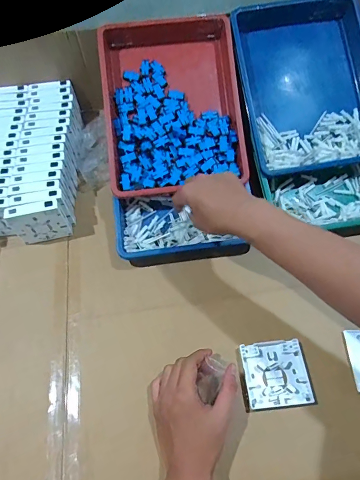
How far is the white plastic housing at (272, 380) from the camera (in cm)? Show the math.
Edge pixels: (239, 378), (309, 371)
Physical span ≈ 10.0 cm
Span in the image = √((309 − 239)² + (378 − 371)²) = 70 px
Focal length ≈ 350 px
Distance from the camera = focal length × physical span ÷ span in the image = 350 × 10.0 ÷ 70 = 50.0 cm
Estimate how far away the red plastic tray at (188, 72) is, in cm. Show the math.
Edge pixels: (154, 20), (171, 194)
Physical span ≈ 31.5 cm
Span in the image = √((171 − 154)² + (194 − 20)²) = 175 px
Distance from the camera = focal length × physical span ÷ span in the image = 350 × 31.5 ÷ 175 = 63.0 cm
